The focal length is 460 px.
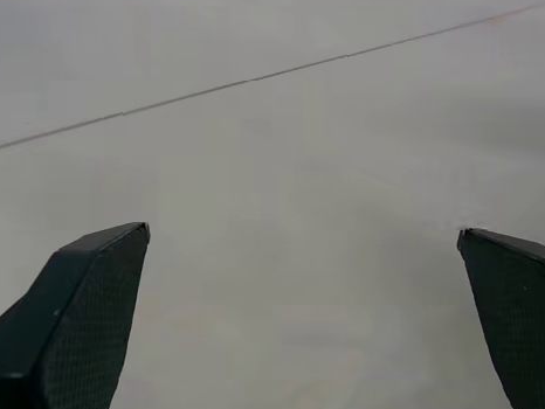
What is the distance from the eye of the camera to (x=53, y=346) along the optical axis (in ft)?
0.190

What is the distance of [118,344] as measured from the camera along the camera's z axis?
80 mm

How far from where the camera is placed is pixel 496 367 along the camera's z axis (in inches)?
3.31

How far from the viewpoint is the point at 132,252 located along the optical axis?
0.090 meters

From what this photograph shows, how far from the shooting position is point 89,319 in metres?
0.068

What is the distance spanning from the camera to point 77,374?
0.209 ft

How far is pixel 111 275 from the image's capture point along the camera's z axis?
0.253 feet

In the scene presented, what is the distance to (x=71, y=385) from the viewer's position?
0.062 meters

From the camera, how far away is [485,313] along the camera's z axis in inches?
3.51
